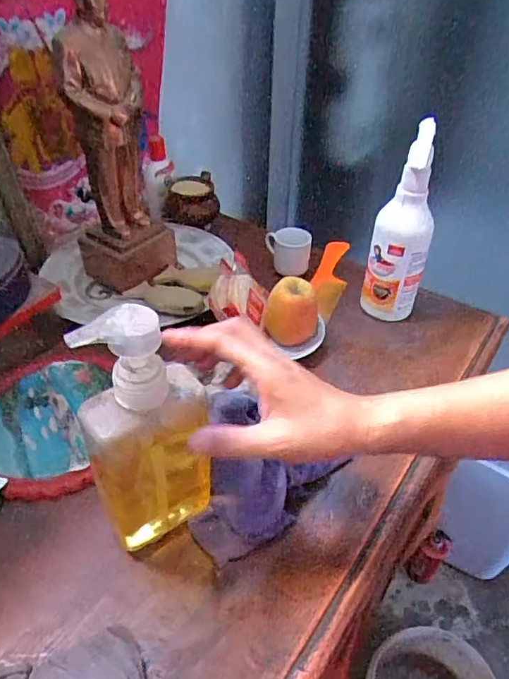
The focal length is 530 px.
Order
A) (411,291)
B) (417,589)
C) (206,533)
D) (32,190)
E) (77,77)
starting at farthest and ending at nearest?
(417,589) > (32,190) > (411,291) > (77,77) > (206,533)

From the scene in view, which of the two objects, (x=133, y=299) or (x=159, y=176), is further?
(x=159, y=176)

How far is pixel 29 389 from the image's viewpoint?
0.569 metres

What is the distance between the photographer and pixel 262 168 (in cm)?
121.7

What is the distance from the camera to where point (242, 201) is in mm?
1354

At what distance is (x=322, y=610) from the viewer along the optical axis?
15.83 inches

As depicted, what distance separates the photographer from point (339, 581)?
42.0cm

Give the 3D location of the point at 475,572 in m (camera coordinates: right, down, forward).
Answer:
(0.563, 0.592, 1.280)

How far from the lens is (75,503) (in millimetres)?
473

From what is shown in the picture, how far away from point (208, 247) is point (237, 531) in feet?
1.445

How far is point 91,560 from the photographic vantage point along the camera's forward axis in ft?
1.432

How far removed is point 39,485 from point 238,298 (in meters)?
0.273

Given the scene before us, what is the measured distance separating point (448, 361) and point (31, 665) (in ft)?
1.692

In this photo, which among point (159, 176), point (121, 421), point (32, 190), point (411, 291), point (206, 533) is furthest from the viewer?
point (159, 176)

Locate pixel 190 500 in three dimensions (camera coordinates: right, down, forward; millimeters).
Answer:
(-55, 140, 451)

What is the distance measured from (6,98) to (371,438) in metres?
0.614

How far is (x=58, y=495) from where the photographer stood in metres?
0.477

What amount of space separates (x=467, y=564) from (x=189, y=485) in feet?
3.656

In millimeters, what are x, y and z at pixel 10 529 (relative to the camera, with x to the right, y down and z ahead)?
(-210, 165, 455)

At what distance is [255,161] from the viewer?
1.185 meters

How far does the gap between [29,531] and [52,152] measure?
0.519 m

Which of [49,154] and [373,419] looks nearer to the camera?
[373,419]

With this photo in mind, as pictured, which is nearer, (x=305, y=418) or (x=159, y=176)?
(x=305, y=418)
